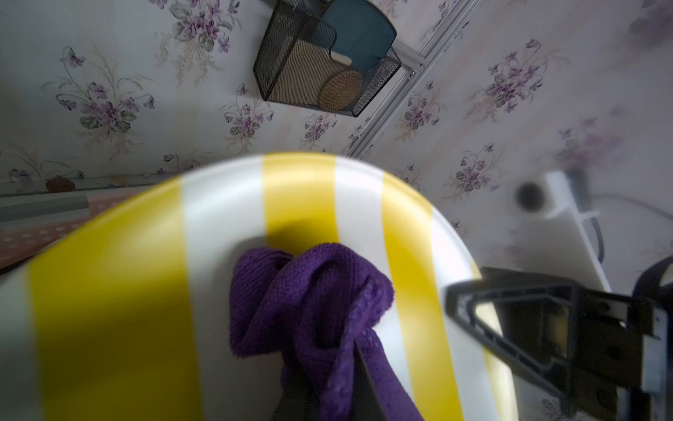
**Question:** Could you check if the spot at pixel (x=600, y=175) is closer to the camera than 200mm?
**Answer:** No

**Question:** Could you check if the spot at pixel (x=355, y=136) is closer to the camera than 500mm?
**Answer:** No

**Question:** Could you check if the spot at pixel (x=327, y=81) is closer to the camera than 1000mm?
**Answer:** Yes

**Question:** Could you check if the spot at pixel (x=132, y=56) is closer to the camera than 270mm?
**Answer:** No

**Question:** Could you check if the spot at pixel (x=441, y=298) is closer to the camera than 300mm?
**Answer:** Yes

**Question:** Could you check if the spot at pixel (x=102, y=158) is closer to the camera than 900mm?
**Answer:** Yes

